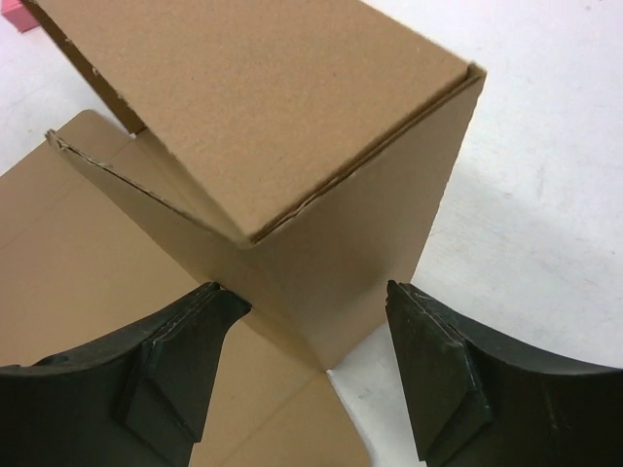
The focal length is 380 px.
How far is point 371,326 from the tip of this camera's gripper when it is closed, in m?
0.085

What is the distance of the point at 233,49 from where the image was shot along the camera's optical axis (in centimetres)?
8.8

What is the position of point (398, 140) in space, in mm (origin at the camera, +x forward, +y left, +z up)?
(74, -17, 18)

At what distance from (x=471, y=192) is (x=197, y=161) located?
22.4 cm

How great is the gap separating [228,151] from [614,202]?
26.1 cm

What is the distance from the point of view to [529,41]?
29.4 cm

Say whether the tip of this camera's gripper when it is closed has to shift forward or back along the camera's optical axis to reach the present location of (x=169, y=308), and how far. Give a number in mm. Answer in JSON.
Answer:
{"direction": "back", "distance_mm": 36}

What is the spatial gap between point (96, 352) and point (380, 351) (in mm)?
180

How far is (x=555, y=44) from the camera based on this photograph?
0.946ft

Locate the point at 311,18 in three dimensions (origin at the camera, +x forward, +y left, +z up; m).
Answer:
(0.089, -0.001, 0.050)

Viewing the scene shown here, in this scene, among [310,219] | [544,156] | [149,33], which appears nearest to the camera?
[310,219]

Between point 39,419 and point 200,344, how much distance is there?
2.77 inches

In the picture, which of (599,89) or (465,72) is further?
(599,89)

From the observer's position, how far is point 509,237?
0.240 m

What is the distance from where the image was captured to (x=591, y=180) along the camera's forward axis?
0.244 metres

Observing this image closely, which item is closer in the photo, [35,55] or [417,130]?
[417,130]

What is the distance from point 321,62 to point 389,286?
0.096 meters

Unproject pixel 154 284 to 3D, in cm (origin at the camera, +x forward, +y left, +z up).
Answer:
(27.6, 11.2, -3.8)

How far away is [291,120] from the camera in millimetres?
77

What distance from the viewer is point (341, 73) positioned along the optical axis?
8.0 centimetres

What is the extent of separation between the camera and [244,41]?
3.49 inches

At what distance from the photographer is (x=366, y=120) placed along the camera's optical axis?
7.4cm

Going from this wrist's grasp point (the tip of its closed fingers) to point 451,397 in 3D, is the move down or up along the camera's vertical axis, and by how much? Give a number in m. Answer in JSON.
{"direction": "down", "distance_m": 0.022}

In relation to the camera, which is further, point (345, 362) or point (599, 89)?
point (599, 89)

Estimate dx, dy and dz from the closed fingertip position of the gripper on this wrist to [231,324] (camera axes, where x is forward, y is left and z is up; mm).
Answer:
(5, 29, -18)

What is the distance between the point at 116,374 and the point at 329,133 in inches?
2.38

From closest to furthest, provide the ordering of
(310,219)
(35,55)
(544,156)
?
(310,219)
(544,156)
(35,55)
